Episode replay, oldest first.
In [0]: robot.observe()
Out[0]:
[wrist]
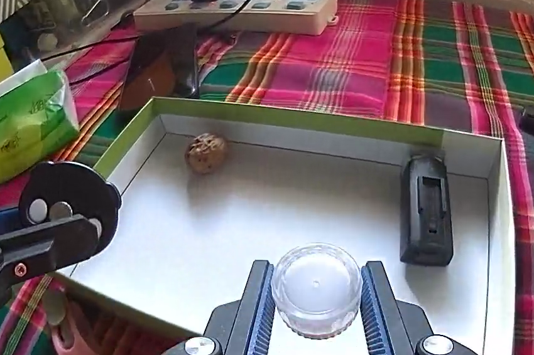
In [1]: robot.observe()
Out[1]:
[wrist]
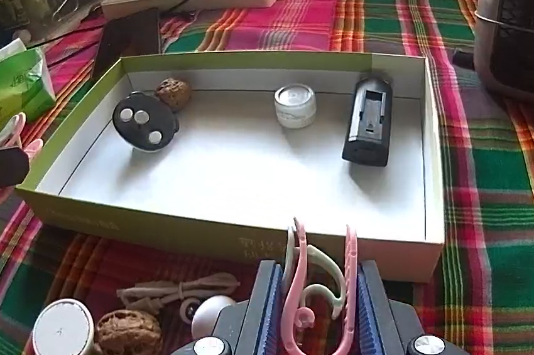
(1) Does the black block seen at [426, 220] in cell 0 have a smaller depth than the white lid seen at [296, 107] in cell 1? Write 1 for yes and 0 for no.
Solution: 1
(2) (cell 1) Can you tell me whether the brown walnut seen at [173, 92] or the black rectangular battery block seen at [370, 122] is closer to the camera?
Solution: black rectangular battery block
